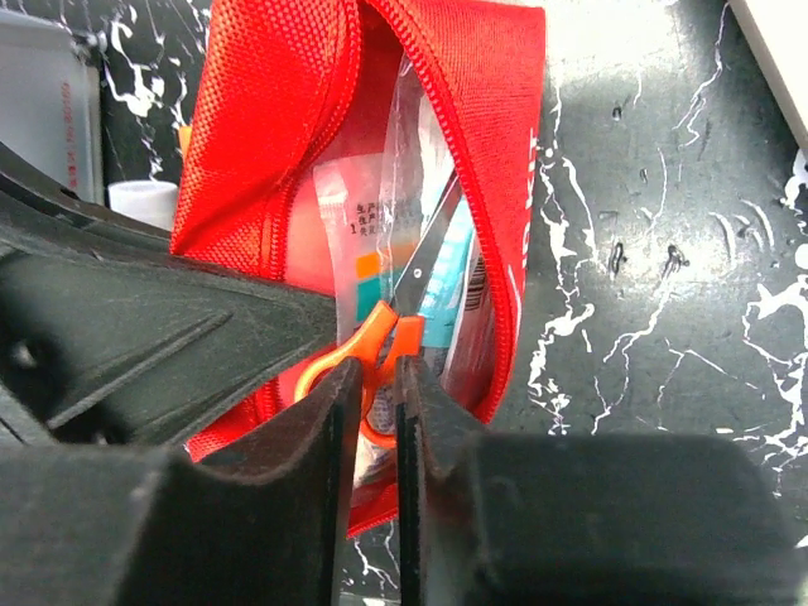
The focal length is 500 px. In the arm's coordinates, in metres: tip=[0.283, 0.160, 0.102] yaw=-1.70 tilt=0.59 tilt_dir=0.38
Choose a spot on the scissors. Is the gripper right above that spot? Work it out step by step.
Scissors: at (397, 314)
Going straight down, the gripper lands at: (377, 363)
Error right in the picture ≈ 0.004 m
Error up in the picture ≈ 0.016 m
Picture right, in the arm's axes = (cos(yaw), sin(yaw)) = (cos(-1.70), sin(-1.70)) = (-0.129, -0.992)
Picture up, in the arm's axes = (-sin(yaw), cos(yaw)) = (0.992, -0.129)
Move = error right · picture right + error up · picture up = 0.004 · (-0.129, -0.992) + 0.016 · (0.992, -0.129) = (0.015, -0.006) m
New position = tip + move = (0.283, 0.160) + (0.015, -0.006) = (0.298, 0.154) m
Length of the move = √(0.015² + (-0.006)²) = 0.016 m
Lined up (within 0.02 m)? 0.016 < 0.02, so yes
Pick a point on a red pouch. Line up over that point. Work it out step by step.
Red pouch: at (301, 72)
Going straight down, the gripper lands at: (377, 363)
Error right in the picture ≈ -0.007 m
Error up in the picture ≈ 0.078 m
Picture right, in the arm's axes = (cos(yaw), sin(yaw)) = (cos(-1.70), sin(-1.70)) = (-0.129, -0.992)
Picture up, in the arm's axes = (-sin(yaw), cos(yaw)) = (0.992, -0.129)
Move = error right · picture right + error up · picture up = -0.007 · (-0.129, -0.992) + 0.078 · (0.992, -0.129) = (0.078, -0.003) m
New position = tip + move = (0.283, 0.160) + (0.078, -0.003) = (0.361, 0.157) m
Length of the move = √(0.078² + (-0.003)²) = 0.078 m
Lined up already (within 0.02 m)? 0.078 ≥ 0.02, so no
